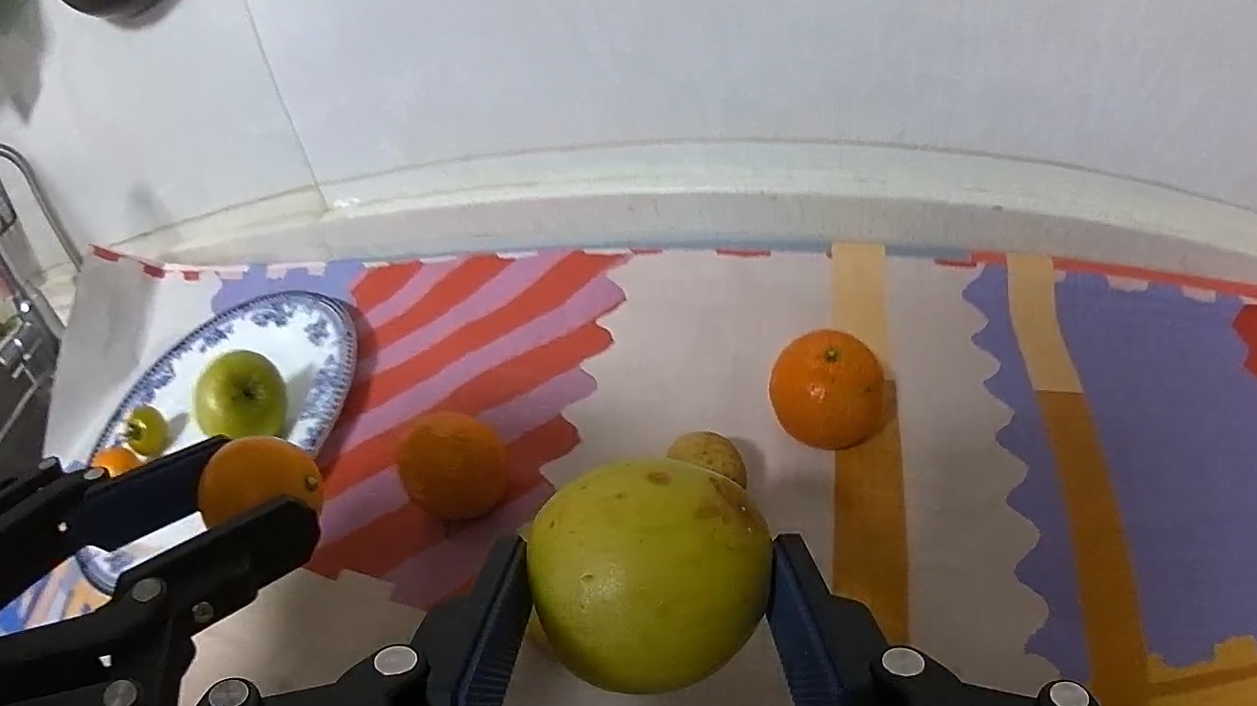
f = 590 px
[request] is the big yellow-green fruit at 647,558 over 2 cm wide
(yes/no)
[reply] yes
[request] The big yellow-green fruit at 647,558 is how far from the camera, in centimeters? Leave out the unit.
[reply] 9.7
